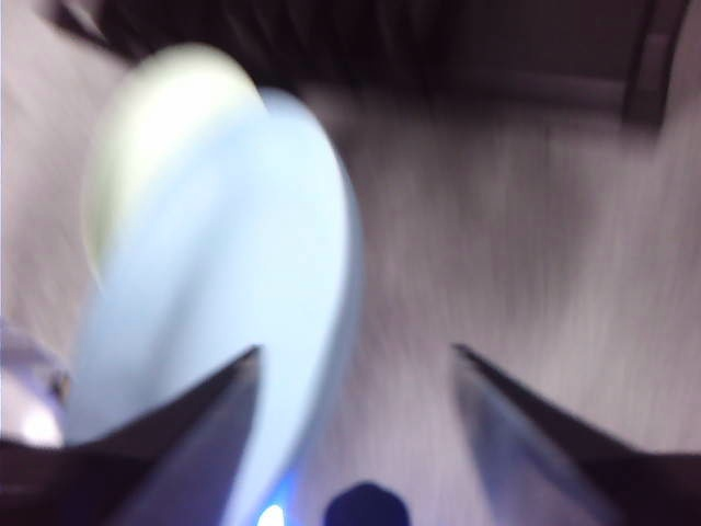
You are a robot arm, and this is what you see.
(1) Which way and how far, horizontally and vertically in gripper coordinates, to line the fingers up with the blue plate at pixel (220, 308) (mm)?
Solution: 70 mm left; 41 mm down.
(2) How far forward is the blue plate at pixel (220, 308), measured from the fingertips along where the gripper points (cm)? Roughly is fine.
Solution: About 11 cm.
